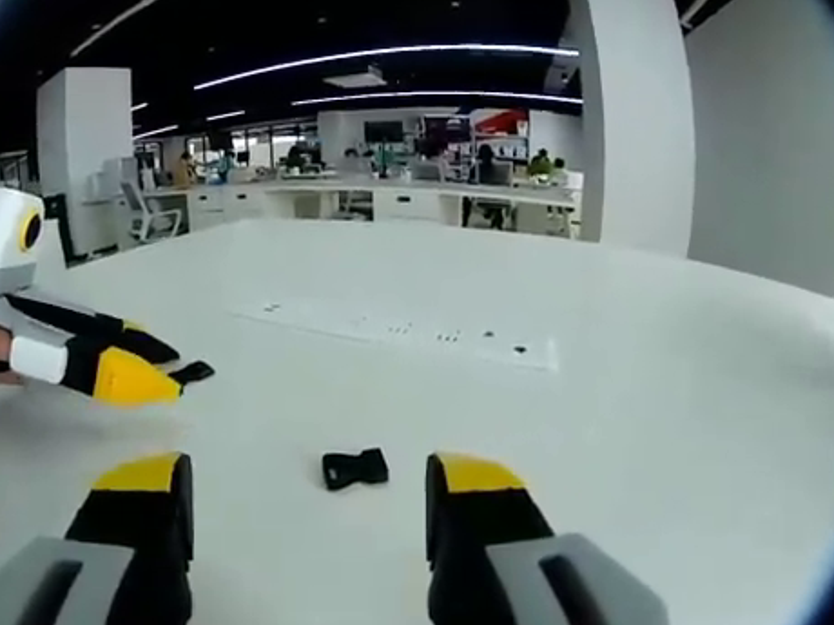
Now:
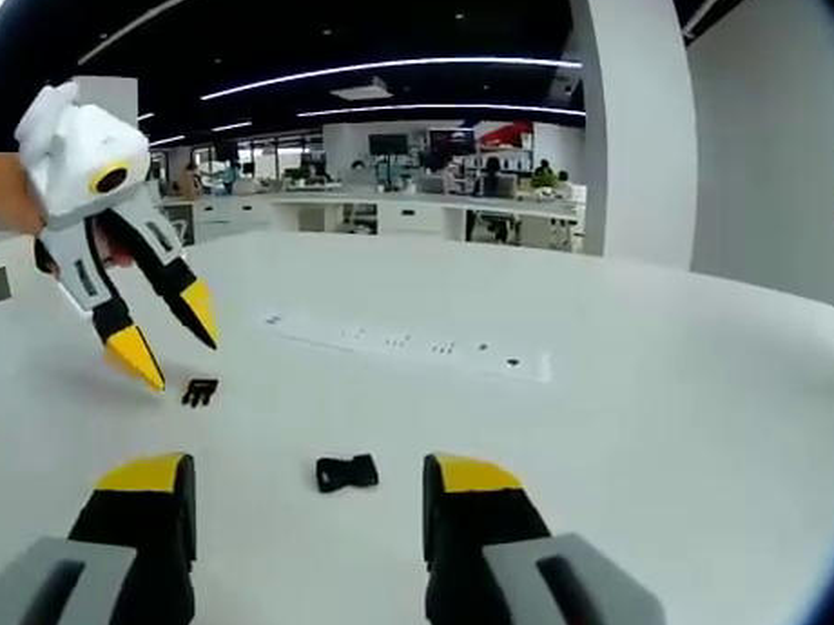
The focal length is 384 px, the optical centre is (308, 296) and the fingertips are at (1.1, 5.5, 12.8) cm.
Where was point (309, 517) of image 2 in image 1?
[312, 513]
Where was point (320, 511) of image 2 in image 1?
[324, 507]
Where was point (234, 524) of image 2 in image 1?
[235, 523]
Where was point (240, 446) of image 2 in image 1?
[240, 439]
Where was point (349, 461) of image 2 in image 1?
[357, 456]
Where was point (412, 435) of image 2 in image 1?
[419, 426]
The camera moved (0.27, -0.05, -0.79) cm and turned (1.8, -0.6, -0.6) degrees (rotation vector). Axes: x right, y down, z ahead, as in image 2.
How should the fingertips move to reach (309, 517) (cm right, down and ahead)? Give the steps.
In image 1: (312, 513)
Lens distortion: too large to triangulate
Depth ~ 15.2 cm
Right of the camera ~ 0.1 cm
Down from the camera ~ 9.9 cm
Offset = (right, down, depth) - fingertips = (0.1, 9.9, 15.2) - (1.1, 5.5, 12.8) = (-1.0, 4.4, 2.4) cm
Between the fingers? no
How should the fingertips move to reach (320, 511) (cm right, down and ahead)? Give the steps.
In image 1: (324, 507)
Lens distortion: too large to triangulate
Depth ~ 15.5 cm
Right of the camera ~ 0.5 cm
Down from the camera ~ 9.8 cm
Offset = (right, down, depth) - fingertips = (0.5, 9.8, 15.5) - (1.1, 5.5, 12.8) = (-0.6, 4.3, 2.7) cm
Between the fingers? no
